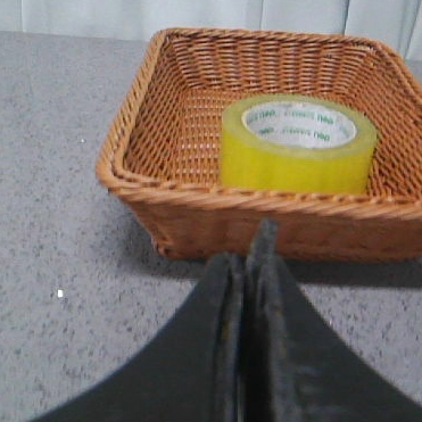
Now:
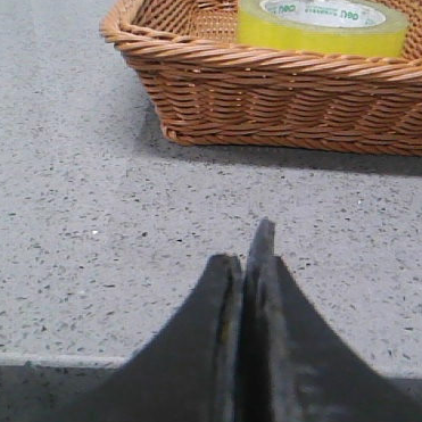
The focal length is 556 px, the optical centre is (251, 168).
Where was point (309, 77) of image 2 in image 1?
[283, 215]
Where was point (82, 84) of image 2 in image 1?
[79, 188]
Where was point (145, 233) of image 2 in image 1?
hidden
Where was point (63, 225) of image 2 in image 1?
[63, 363]
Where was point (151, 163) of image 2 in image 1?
[142, 282]
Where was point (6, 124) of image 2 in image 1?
[10, 242]
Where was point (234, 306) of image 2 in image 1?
on the gripper
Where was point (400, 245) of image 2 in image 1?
hidden
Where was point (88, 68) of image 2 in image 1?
[84, 167]
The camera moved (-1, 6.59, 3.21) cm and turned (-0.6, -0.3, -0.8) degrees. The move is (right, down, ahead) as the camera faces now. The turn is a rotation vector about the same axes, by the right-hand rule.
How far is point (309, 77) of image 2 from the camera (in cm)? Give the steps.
Match in image 1: (283, 215)
Lens distortion: small
Corrected for the turn = (283, 215) rotated by (0.6, 0.3, 0.8) degrees = (285, 210)
Shift in y = 210 − 77 = 133 px
Pixels from centre = 210 − 168 = 42 px
Depth = (focal length × move down − pixels from centre × move ahead) ÷ shift = (556 × 6.59 − 42 × 3.21) ÷ 133 = (3664.04 − 134.82) ÷ 133 = 3529.22 ÷ 133 = 26.5 cm
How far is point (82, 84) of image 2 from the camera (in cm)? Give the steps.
Match in image 1: (79, 188)
Lens distortion: small
Corrected for the turn = (79, 188) rotated by (0.6, 0.3, 0.8) degrees = (82, 180)
Shift in y = 180 − 84 = 96 px
Pixels from centre = 180 − 168 = 12 px
Depth = (focal length × move down − pixels from centre × move ahead) ÷ shift = (556 × 6.59 − 12 × 3.21) ÷ 96 = (3664.04 − 38.52) ÷ 96 = 3625.52 ÷ 96 = 37.8 cm
